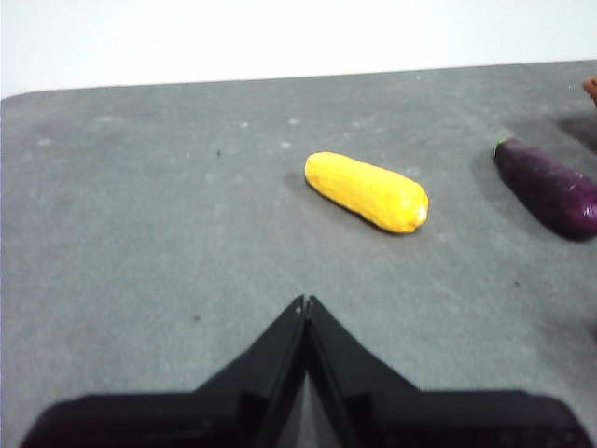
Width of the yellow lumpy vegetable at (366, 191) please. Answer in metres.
about 0.04 m
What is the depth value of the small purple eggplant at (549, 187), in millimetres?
about 346 mm
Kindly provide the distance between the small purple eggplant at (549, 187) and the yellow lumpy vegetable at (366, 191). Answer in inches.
about 6 in
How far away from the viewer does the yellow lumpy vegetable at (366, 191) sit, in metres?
about 0.35 m
